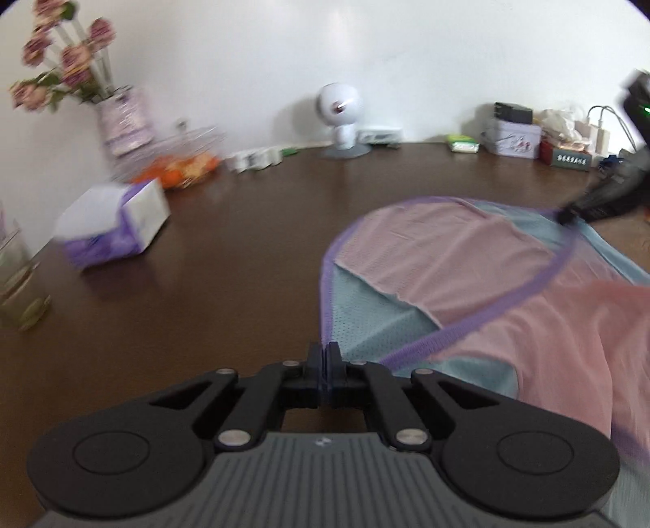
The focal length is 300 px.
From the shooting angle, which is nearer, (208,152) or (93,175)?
(208,152)

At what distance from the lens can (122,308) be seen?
253mm

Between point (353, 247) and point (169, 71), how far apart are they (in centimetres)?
63.5

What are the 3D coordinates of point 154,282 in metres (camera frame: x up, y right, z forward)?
(-0.006, -0.176, 0.278)

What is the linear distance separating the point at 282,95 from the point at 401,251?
47.5 cm

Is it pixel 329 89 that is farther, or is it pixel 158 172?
pixel 158 172

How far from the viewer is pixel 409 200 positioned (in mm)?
330

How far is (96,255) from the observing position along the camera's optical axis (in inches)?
12.44

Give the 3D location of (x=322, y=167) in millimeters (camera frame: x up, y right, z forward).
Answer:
(172, -4, 462)

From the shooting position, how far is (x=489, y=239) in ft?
0.77

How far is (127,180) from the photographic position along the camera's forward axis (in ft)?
1.70

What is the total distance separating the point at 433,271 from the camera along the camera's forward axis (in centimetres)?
21.5

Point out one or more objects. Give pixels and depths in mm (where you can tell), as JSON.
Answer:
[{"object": "garment", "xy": [466, 260], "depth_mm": 221}, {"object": "white figurine", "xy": [343, 118], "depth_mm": 451}, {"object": "dark brown tabletop", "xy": [252, 252], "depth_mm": 292}, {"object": "tissue box", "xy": [118, 227], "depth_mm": 296}, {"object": "purple binding", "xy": [551, 270]}]

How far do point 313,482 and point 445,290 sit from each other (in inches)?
6.96

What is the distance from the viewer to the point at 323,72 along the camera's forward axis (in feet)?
1.60

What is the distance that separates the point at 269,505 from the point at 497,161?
528 millimetres

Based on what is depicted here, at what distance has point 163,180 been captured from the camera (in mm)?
488

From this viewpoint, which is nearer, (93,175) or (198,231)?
(198,231)
